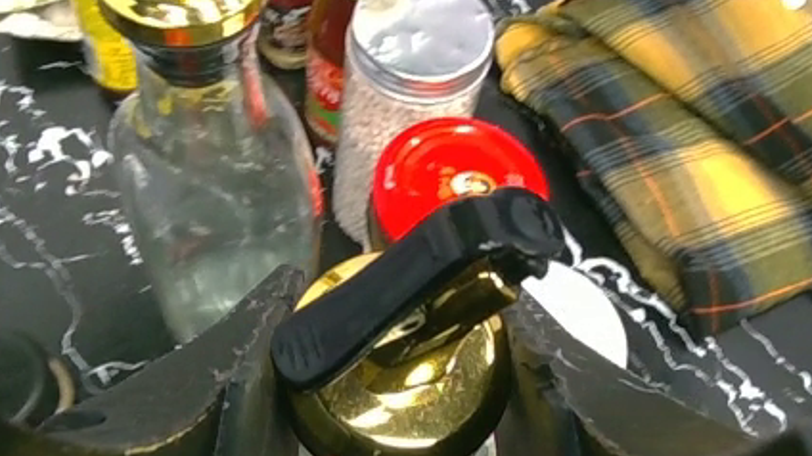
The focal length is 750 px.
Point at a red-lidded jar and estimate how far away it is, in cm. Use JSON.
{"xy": [443, 161], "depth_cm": 28.0}
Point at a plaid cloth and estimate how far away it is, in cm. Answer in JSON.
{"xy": [784, 117], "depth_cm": 44.2}
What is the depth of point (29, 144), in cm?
41.1
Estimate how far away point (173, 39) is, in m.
0.147
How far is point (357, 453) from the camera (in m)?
0.106
